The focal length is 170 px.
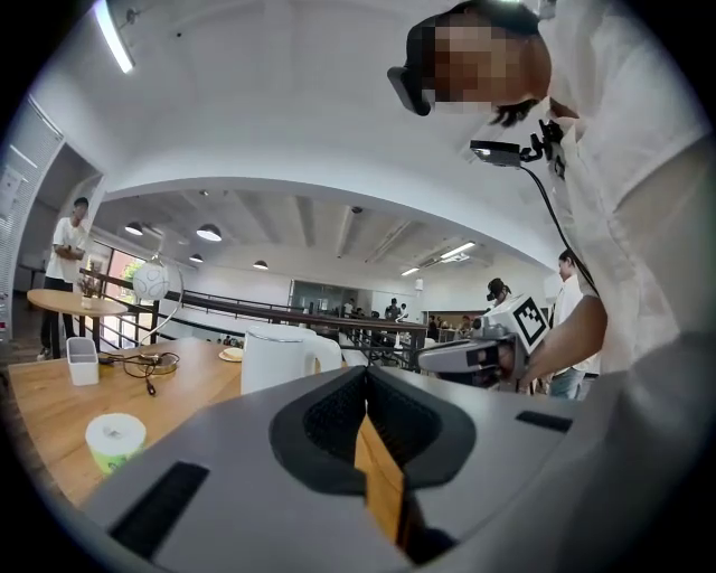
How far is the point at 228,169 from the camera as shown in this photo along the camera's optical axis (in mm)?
1291

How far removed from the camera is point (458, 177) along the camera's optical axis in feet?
6.207

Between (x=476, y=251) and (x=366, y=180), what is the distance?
4338mm

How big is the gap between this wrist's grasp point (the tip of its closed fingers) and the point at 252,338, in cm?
22.1

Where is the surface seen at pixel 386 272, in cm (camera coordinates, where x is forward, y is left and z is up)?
(656.6, -110.5, 50.1)

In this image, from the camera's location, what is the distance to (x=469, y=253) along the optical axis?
4.302 m

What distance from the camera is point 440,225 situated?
1.918m

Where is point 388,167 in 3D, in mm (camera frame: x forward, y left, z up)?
(1678, -345, 1348)

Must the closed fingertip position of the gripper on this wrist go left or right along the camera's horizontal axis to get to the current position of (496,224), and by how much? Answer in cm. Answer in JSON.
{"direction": "right", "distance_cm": 201.4}

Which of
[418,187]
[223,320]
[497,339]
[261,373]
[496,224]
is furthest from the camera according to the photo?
[223,320]

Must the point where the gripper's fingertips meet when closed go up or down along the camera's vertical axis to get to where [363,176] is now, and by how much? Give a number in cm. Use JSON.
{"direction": "up", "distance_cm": 120.3}

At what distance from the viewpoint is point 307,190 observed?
5.115 ft

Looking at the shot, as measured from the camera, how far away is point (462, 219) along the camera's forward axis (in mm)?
1826

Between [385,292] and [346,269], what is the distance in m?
1.792

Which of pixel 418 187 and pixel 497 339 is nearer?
pixel 497 339

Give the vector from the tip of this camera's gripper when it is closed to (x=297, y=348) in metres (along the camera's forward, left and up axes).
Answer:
(0.141, 0.106, -0.048)

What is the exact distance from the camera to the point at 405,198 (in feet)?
5.474

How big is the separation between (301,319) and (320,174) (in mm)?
1414

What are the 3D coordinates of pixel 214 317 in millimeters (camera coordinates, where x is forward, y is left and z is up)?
(6262, 6609, -1475)

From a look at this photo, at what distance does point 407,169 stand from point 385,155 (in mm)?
317

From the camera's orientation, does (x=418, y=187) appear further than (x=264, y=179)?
Yes

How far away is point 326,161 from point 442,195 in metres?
1.412

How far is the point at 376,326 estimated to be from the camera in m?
1.488

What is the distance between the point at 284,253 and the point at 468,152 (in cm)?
623.0

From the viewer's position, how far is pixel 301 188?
152.5 cm

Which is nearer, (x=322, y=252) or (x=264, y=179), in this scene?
(x=264, y=179)

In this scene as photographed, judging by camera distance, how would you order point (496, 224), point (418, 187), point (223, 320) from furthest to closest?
point (223, 320) → point (496, 224) → point (418, 187)
